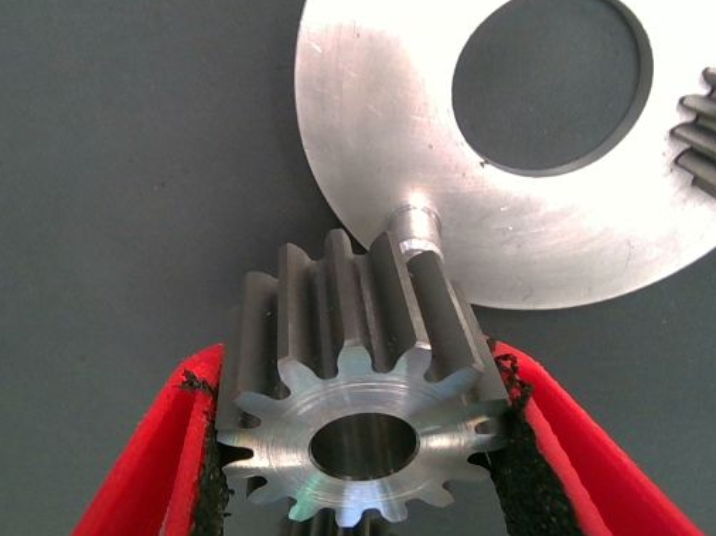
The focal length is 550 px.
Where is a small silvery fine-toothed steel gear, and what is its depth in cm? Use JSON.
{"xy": [364, 389], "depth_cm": 7.3}
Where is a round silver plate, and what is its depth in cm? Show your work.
Pixel: (587, 232)
Edge pixels: (296, 94), (686, 94)
Size in the image = 686 - 296 = 390 px
Real size: about 10.3 cm
Distance = focal length * real size / size in the image = 550 * 10.3 / 390 = 14.5 cm
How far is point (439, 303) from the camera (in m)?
0.08
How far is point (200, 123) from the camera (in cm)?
16.7
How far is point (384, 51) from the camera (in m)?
0.14
